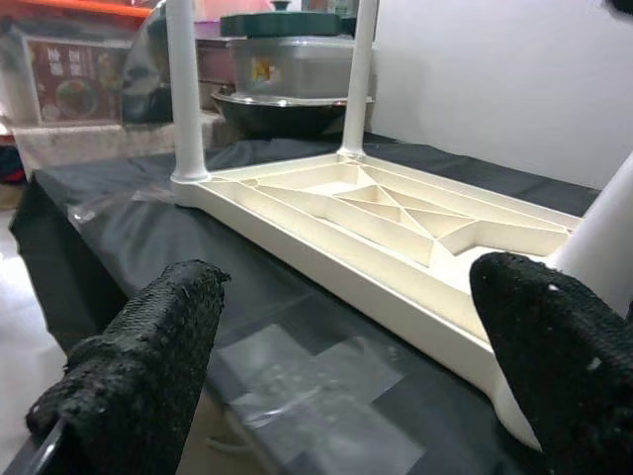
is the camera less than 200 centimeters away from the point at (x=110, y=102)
Yes
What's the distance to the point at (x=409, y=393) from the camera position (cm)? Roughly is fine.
~29 centimeters
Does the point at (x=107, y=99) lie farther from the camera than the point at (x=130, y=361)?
Yes
